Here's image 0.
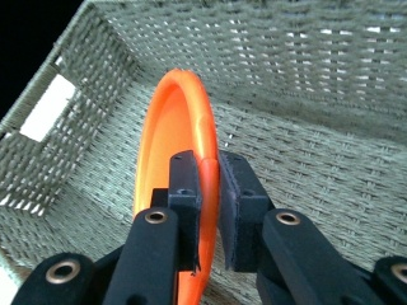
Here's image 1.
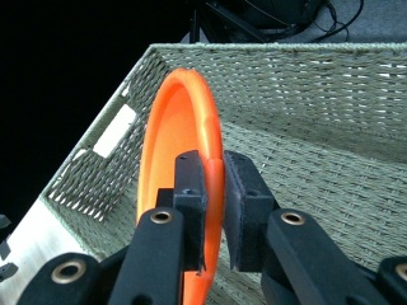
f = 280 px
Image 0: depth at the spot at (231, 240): 80 millimeters
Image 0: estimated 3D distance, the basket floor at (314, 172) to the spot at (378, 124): 64 millimeters
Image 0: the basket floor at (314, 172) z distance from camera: 248 millimeters
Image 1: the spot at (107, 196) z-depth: 405 millimeters
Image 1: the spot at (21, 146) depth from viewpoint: 1068 millimeters
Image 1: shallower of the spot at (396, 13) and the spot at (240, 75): the spot at (240, 75)
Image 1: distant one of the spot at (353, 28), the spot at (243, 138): the spot at (353, 28)
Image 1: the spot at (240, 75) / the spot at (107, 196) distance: 256 millimeters
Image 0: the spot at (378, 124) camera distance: 245 millimeters
